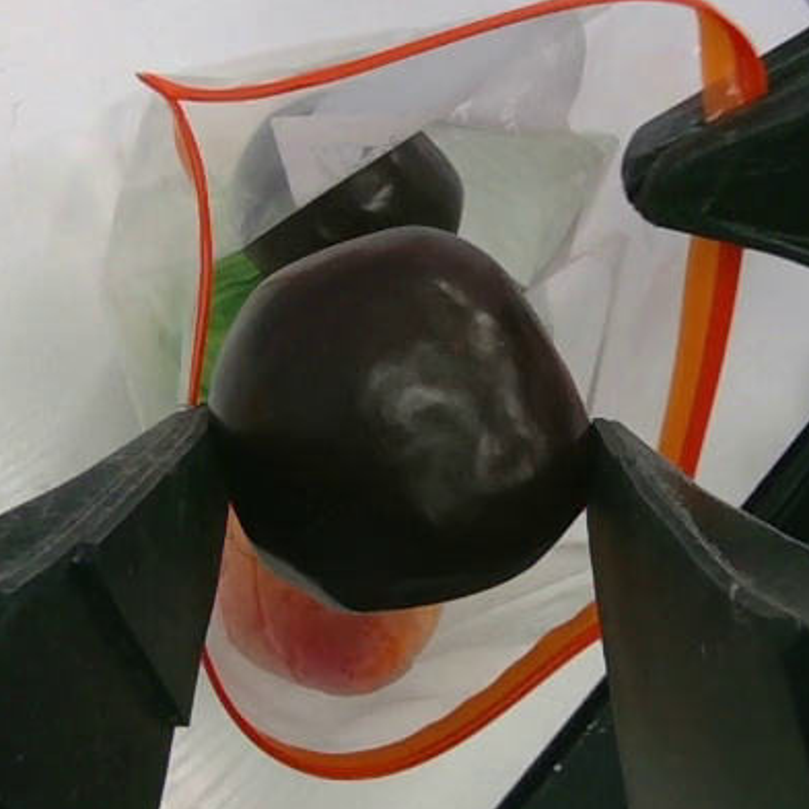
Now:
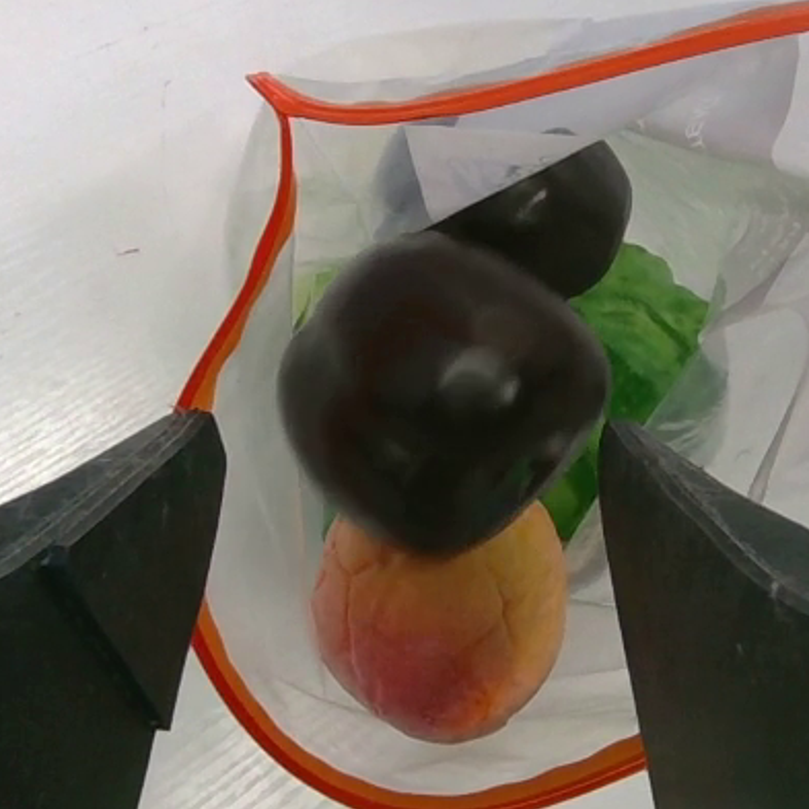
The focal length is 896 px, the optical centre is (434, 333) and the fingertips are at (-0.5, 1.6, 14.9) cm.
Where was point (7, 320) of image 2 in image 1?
out of view
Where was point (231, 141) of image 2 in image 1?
[83, 160]
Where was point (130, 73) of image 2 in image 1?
out of view
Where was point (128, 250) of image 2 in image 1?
out of view
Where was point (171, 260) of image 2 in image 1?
[28, 276]
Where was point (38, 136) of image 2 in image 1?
out of view
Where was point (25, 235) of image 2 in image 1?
out of view
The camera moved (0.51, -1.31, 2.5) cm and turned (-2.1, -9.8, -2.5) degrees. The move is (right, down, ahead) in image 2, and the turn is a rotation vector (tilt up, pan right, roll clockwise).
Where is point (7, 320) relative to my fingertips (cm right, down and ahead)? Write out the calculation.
Match in image 1: out of view, so can't triangulate
Estimated depth ~ 32.1 cm
Right of the camera = (x - centre x) * depth / focal length = (7 - 434) * 32.1 / 896 = -15.3 cm
Down from the camera = (y - centre y) * depth / focal length = (320 - 333) * 32.1 / 896 = -0.5 cm
Offset = (right, down, depth) - fingertips = (-15.3, -0.5, 32.1) - (-0.5, 1.6, 14.9) = (-14.8, -2.1, 17.2) cm
Would the fingertips close on that exact spot? no
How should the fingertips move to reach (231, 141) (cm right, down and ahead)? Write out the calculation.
Match in image 1: (83, 160)
Lens distortion: small
With the camera's turn undone = (83, 160) rotated by (2.1, 9.8, 2.5) degrees = (256, 124)
Disparity in x = 256 - 231 = 25 px
Pixels from centre = 256 - 434 = -178 px
Depth = (focal length * move right - pixels from centre * move ahead) / disparity = (896 * 0.51 - (-178) * 2.5) / 25 = (456.96 - (-445)) / 25 = 901.96 / 25 = 36.1 cm
Right of the camera = (x - centre x) * depth / focal length = (231 - 434) * 36.1 / 896 = -8.2 cm
Down from the camera = (y - centre y) * depth / focal length = (141 - 333) * 36.1 / 896 = -7.7 cm
Offset = (right, down, depth) - fingertips = (-8.2, -7.7, 36.1) - (-0.5, 1.6, 14.9) = (-7.7, -9.3, 21.2) cm
Would the fingertips close on that exact spot? no
